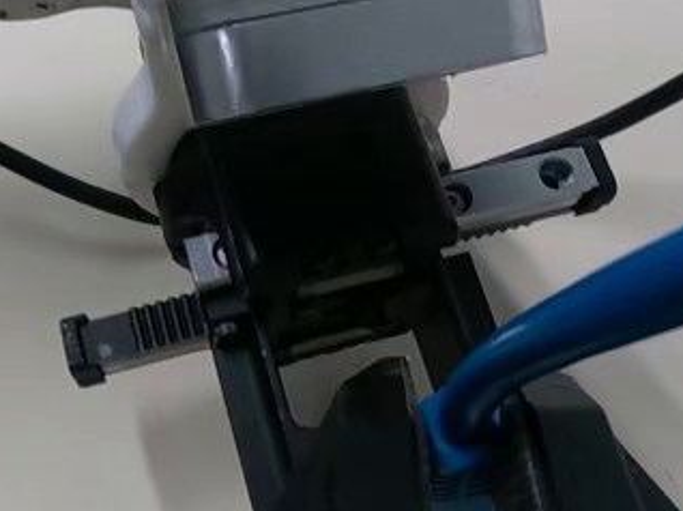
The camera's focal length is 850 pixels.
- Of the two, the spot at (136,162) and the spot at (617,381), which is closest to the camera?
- the spot at (136,162)
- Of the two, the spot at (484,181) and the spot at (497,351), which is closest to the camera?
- the spot at (497,351)
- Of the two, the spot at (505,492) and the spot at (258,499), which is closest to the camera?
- the spot at (505,492)
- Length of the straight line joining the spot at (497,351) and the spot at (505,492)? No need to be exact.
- 16 millimeters
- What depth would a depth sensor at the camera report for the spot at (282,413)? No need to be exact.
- 133 millimeters
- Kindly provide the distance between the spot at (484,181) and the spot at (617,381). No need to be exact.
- 79 millimeters
